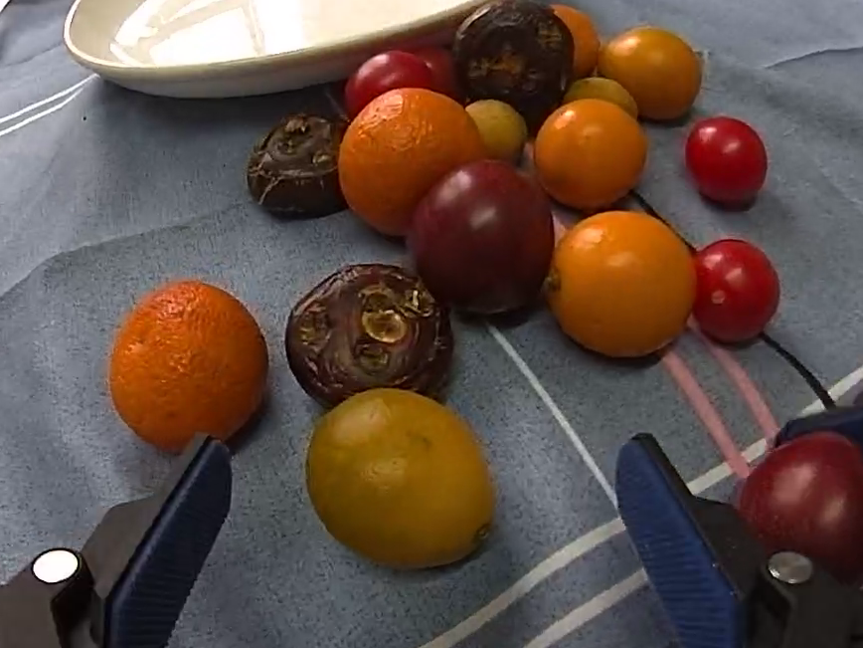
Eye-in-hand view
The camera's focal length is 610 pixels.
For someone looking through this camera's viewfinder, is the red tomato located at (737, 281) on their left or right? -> right
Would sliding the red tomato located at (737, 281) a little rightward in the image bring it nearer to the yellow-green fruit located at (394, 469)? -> no
